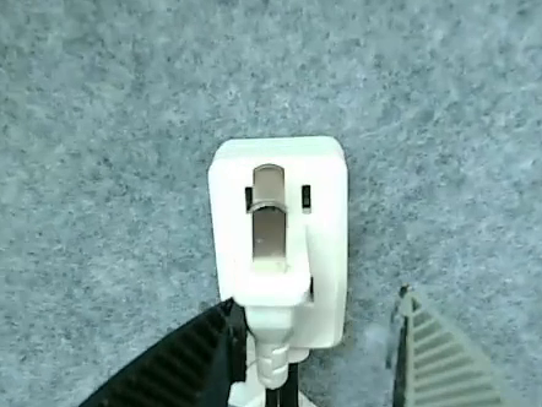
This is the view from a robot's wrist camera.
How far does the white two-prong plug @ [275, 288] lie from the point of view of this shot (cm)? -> approximately 10.4 cm
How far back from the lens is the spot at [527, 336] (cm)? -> approximately 14.7 cm
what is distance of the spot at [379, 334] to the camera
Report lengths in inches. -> approximately 5.8 in
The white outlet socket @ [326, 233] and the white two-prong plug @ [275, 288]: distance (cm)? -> approximately 2.1 cm
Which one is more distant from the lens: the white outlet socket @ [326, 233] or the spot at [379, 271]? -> the spot at [379, 271]
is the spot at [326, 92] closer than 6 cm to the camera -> nope
